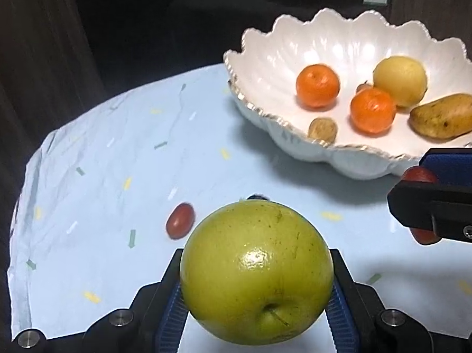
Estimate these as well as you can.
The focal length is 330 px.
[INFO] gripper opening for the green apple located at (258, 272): 1.7 in
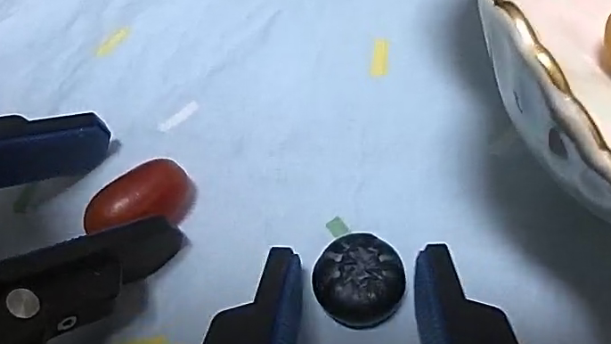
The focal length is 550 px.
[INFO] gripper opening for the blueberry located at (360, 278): 0.8 in
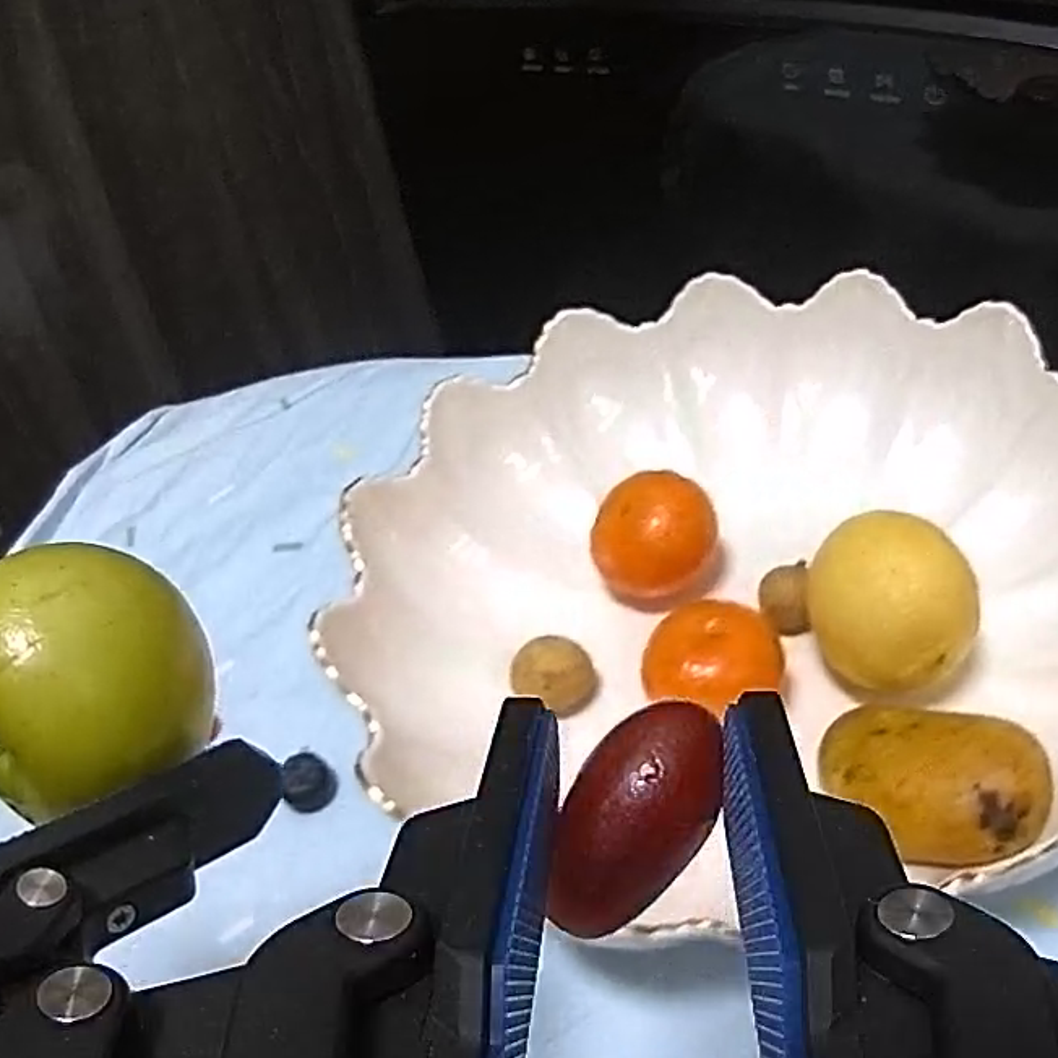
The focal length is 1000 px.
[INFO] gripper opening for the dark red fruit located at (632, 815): 0.7 in
